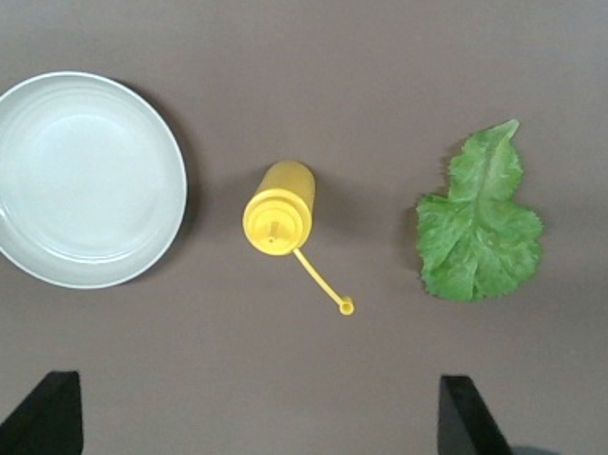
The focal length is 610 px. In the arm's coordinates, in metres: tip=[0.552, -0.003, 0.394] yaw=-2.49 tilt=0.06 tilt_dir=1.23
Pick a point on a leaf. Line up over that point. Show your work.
Leaf: pixel (479, 247)
Where the gripper would land: (311, 174)
Gap right in the picture ≈ 0.149 m
Gap up in the picture ≈ -0.070 m
Picture right, in the arm's axes = (cos(yaw), sin(yaw)) = (cos(-2.49), sin(-2.49)) = (-0.795, -0.606)
Picture up, in the arm's axes = (-sin(yaw), cos(yaw)) = (0.606, -0.795)
Move = gap right × picture right + gap up × picture up = 0.149 × (-0.795, -0.606) + (-0.070) × (0.606, -0.795) = (-0.161, -0.035) m
New position = tip + move = (0.552, -0.003) + (-0.161, -0.035) = (0.391, -0.038) m
Length of the move = √((-0.161)² + (-0.035)²) = 0.165 m
Already lined up (within 0.02 m)? 0.165 ≥ 0.02, so no
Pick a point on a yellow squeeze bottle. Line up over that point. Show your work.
Yellow squeeze bottle: pixel (279, 211)
Where the gripper would land: (311, 174)
Gap right in the picture ≈ -0.018 m
Gap up in the picture ≈ -0.007 m
Picture right, in the arm's axes = (cos(yaw), sin(yaw)) = (cos(-2.49), sin(-2.49)) = (-0.795, -0.606)
Picture up, in the arm's axes = (-sin(yaw), cos(yaw)) = (0.606, -0.795)
Move = gap right × picture right + gap up × picture up = -0.018 × (-0.795, -0.606) + (-0.007) × (0.606, -0.795) = (0.010, 0.016) m
New position = tip + move = (0.552, -0.003) + (0.010, 0.016) = (0.562, 0.013) m
Length of the move = √(0.010² + 0.016²) = 0.019 m
Already lined up (within 0.02 m)? 0.019 < 0.02, so yes
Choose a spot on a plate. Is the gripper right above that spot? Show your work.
Plate: pixel (76, 161)
Where the gripper would land: (311, 174)
Gap right in the picture ≈ -0.217 m
Gap up in the picture ≈ 0.009 m
Picture right, in the arm's axes = (cos(yaw), sin(yaw)) = (cos(-2.49), sin(-2.49)) = (-0.795, -0.606)
Picture up, in the arm's axes = (-sin(yaw), cos(yaw)) = (0.606, -0.795)
Move = gap right × picture right + gap up × picture up = -0.217 × (-0.795, -0.606) + 0.009 × (0.606, -0.795) = (0.178, 0.124) m
New position = tip + move = (0.552, -0.003) + (0.178, 0.124) = (0.730, 0.121) m
Length of the move = √(0.178² + 0.124²) = 0.217 m
Lined up (within 0.02 m)? 0.217 ≥ 0.02, so no
